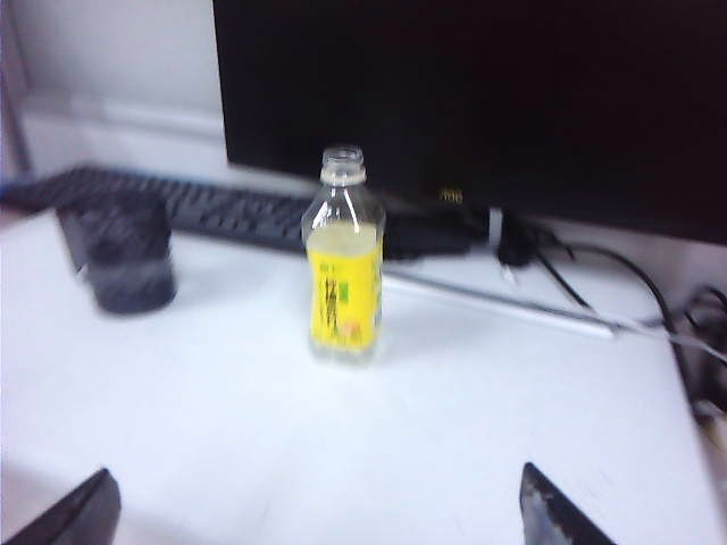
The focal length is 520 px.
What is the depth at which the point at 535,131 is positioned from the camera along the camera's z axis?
466 millimetres

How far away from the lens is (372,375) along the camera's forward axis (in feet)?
1.354

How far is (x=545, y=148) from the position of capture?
46.9 cm

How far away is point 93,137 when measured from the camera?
2.554 ft

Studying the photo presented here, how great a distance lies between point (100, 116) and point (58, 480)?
0.603 m

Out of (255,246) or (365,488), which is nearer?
(365,488)

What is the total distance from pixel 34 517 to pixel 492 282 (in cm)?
43.3

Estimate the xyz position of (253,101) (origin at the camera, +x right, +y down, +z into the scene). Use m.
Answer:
(-0.126, -0.184, 0.562)

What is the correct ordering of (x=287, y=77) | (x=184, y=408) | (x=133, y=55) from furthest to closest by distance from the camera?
1. (x=133, y=55)
2. (x=287, y=77)
3. (x=184, y=408)

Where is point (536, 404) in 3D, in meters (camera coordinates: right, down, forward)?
(0.125, 0.100, 0.389)

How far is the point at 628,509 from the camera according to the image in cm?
31.0

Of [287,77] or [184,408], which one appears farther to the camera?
[287,77]

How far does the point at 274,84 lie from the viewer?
0.544 meters

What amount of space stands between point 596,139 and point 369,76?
217mm

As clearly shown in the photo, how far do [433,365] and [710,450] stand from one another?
228 mm

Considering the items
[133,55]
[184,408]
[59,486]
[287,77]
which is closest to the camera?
[59,486]

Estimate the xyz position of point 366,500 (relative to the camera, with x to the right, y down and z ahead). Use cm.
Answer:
(-0.2, 13.7, 31.0)

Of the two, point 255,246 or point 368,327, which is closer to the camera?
point 368,327

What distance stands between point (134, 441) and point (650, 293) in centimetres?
49.7

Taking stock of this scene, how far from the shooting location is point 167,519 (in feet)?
0.966

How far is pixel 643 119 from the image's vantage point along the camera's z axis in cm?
43.0

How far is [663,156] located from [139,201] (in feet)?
1.535

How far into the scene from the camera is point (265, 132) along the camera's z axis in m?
0.574
